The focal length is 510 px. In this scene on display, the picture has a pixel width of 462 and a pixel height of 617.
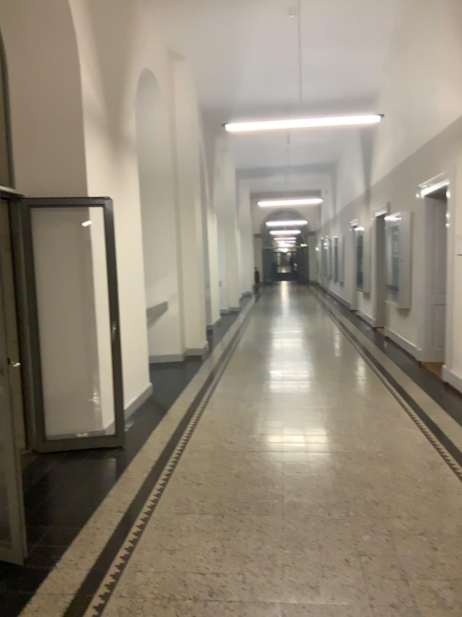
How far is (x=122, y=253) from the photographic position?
4996 millimetres

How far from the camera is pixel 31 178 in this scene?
4.25 metres

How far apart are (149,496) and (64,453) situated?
1.10m

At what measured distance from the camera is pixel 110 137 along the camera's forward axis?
4.75 meters

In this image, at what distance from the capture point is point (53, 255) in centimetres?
434

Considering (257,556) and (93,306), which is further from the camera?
(93,306)

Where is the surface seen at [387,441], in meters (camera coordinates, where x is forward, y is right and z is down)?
(4.22, 1.30, 1.15)

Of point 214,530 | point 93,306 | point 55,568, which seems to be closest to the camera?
point 55,568

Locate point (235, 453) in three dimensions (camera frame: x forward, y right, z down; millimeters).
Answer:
(4094, 47, 1211)

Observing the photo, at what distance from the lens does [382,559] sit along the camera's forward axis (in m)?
2.62

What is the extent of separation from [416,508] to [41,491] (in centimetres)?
247

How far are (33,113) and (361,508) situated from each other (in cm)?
386

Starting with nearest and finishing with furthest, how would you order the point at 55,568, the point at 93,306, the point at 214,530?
the point at 55,568 → the point at 214,530 → the point at 93,306

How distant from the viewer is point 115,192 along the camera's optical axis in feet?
16.0

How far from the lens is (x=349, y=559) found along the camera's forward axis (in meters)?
2.63

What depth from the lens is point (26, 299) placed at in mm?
4223

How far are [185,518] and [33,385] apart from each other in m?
1.97

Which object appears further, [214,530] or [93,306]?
[93,306]

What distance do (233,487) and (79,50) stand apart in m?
3.75

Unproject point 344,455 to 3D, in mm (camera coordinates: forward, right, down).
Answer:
(3967, 886, 1192)

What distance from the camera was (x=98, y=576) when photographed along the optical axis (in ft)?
8.46

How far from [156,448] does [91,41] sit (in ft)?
11.6
